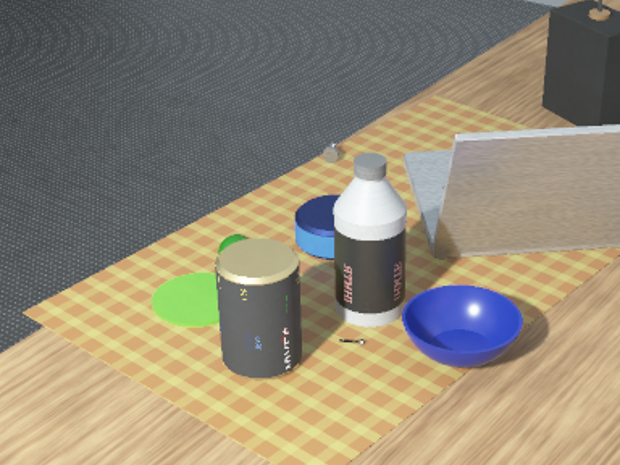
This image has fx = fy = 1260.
**Estimate how far the laptop @ (599,184) lies from the can @ (259,307) in the physical scene. Give it in mm.**
361

**At what distance from the camera does the can @ (259,307) appear? Give it in mm.**
1088

**Which is further off, the spot at (360,210) or the spot at (562,73)?**
spot at (562,73)

**Tell me the distance from the viewpoint to the coaster @ (188,301). Give it in mm.**
1240

**What's the range from the camera to the bowl @ (462,325)? Give it in mm.**
1188

**Can you measure the coaster @ (188,301) to the bowl @ (462,325)? Give it in mm.**
270

**Distance of the laptop @ (599,184) from the lens? Give it in mm.**
1207

